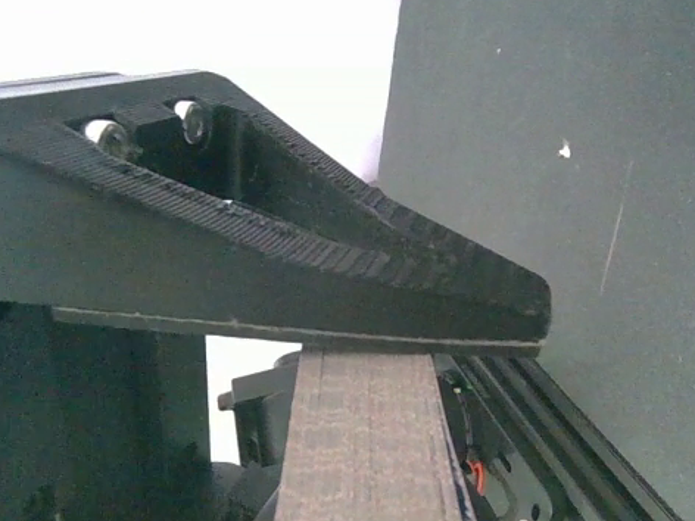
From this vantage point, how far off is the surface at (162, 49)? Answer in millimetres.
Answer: ~512 millimetres
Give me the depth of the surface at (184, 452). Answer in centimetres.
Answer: ~13.5 centimetres
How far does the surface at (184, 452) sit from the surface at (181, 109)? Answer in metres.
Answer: ~0.080 metres
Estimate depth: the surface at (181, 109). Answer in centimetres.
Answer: ~10.2 centimetres
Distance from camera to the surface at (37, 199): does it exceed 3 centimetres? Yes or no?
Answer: Yes
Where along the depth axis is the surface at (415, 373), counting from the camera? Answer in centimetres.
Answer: ~7.3 centimetres
